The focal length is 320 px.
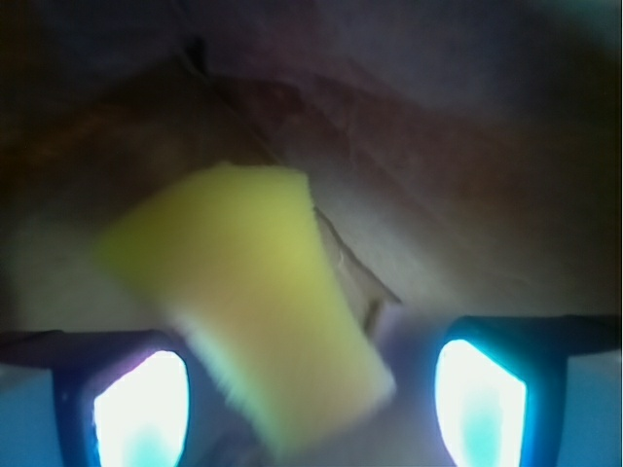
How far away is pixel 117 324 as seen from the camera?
8.4 cm

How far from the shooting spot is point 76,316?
0.08m

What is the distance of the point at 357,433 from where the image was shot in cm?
8.6

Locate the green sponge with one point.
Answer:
(255, 320)
